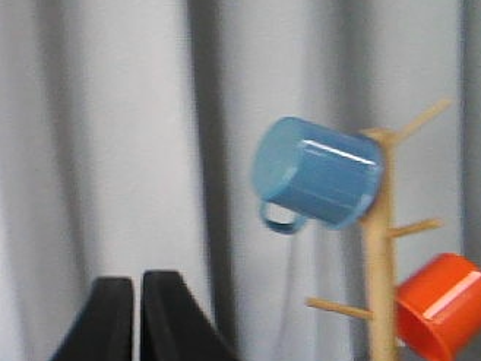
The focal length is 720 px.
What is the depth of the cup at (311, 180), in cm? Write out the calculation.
Real size ≈ 9.6 cm
Opposite edges: (254, 165), (374, 198)
Size in pixels = √((374 − 254)² + (198 − 165)²) = 124 px
Distance from the camera = focal length × real size ÷ size in pixels = 720 × 9.6 ÷ 124 = 55.7 cm
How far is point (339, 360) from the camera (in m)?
0.75
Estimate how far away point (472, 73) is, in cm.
76.2
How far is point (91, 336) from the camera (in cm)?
9.1
